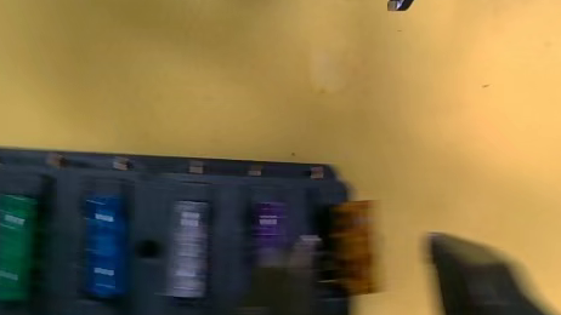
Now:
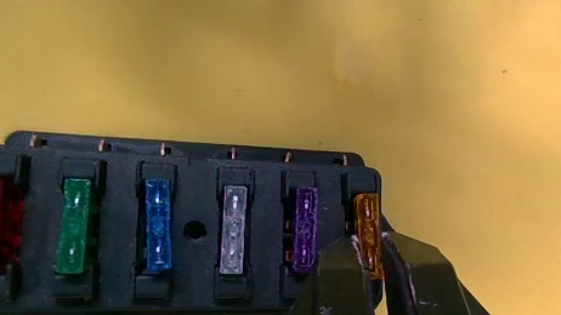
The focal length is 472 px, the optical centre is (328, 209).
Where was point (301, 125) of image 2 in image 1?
[275, 136]
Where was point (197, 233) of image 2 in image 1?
[150, 253]
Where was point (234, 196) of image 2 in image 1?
[192, 213]
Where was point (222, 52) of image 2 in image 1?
[192, 59]
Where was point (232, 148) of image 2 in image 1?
[196, 161]
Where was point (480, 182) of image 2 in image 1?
[463, 198]
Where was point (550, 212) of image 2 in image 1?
[537, 230]
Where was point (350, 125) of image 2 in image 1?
[326, 137]
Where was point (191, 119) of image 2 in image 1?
[156, 128]
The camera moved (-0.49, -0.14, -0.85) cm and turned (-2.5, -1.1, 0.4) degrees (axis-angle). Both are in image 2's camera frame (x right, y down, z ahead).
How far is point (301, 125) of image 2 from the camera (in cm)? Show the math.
In image 1: (275, 136)
Lens distortion: small
With the camera's turn undone = (275, 136) rotated by (2.5, 1.1, -0.4) degrees = (283, 115)
Disparity in x = 283 − 301 = -18 px
Pixels from centre = 283 − 328 = -45 px
Depth = (focal length × move right − pixels from centre × move ahead) / disparity = (472 × (-0.49) − (-45) × (-0.85)) / (-18) = (-231.28 − 38.25) / (-18) = -269.53 / (-18) = 15.0 cm
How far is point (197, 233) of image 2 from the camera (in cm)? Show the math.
In image 1: (150, 253)
Lens distortion: small
With the camera's turn undone = (150, 253) rotated by (2.5, 1.1, -0.4) degrees = (161, 233)
Disparity in x = 161 − 197 = -36 px
Pixels from centre = 161 − 328 = -167 px
Depth = (focal length × move right − pixels from centre × move ahead) / disparity = (472 × (-0.49) − (-167) × (-0.85)) / (-36) = (-231.28 − 141.95) / (-36) = -373.23 / (-36) = 10.4 cm
